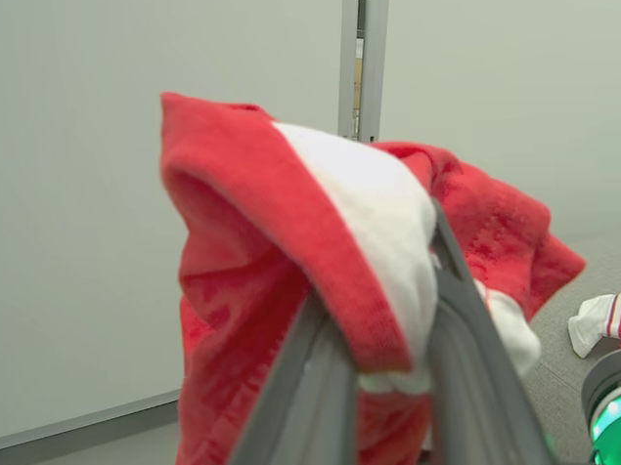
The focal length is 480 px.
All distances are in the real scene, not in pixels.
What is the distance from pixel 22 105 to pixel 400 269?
699 mm

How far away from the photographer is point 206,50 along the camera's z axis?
69.4 cm

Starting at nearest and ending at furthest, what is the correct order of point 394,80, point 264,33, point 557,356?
point 557,356, point 264,33, point 394,80

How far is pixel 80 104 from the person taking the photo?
0.660 m

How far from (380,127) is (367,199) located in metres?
0.814

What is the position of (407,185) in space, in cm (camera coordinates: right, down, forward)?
(1.5, -0.7, 7.3)

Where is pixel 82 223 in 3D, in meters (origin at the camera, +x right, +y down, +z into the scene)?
(-0.314, -0.015, 0.716)

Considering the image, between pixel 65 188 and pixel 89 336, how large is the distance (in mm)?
232

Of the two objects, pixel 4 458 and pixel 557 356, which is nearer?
pixel 557 356

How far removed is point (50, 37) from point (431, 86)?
60.7cm

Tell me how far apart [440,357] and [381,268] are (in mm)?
15

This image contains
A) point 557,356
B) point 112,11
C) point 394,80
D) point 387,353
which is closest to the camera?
point 387,353

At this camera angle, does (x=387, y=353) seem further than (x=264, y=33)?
No

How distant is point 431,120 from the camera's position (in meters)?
0.892

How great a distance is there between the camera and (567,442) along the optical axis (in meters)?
0.453

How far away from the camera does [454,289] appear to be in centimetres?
7.1

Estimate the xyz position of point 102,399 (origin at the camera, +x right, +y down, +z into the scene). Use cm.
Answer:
(-32.1, 25.9, 82.2)

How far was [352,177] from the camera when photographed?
7.2 centimetres

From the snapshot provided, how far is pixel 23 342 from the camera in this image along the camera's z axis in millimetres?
742

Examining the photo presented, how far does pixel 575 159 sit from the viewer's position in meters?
1.099

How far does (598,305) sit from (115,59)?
0.671 m

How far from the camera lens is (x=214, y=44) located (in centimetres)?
69.5

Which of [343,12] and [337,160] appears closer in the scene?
[337,160]
